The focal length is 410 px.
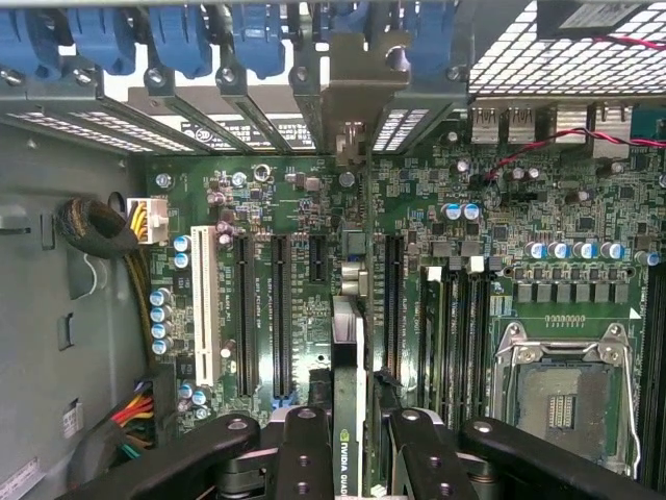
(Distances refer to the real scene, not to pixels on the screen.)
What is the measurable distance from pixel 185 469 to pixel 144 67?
10.1 cm

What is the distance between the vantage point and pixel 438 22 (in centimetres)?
9.4

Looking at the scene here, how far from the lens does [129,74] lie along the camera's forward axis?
110 mm

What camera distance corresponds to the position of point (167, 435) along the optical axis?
0.720ft

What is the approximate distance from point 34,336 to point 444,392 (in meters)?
0.197

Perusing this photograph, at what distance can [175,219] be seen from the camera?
0.737 ft

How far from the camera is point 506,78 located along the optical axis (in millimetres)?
158

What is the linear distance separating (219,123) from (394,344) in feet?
0.477

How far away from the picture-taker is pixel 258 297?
0.227 meters

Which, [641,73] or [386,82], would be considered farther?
[641,73]

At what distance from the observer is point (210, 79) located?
4.44 inches

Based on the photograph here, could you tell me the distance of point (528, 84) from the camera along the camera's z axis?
165 mm

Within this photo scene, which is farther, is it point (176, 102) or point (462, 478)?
point (176, 102)

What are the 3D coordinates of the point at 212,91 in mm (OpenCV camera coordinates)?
(-35, -47, 118)

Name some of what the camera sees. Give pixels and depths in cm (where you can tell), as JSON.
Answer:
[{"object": "green motherboard", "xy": [280, 199], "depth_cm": 22.3}, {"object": "gpu", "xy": [350, 354]}]

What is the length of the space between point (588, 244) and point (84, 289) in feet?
0.816

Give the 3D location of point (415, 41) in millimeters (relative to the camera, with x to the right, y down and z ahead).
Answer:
(20, -51, 98)

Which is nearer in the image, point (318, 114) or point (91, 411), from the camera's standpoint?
point (318, 114)
